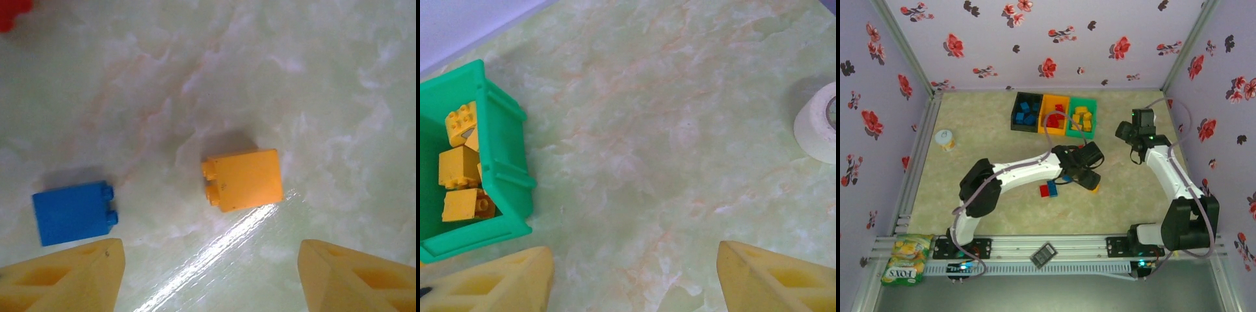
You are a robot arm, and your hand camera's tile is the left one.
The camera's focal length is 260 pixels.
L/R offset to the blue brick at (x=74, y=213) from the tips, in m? Left by 0.081 meters
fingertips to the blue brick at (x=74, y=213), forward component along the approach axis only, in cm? 4.5 centimeters
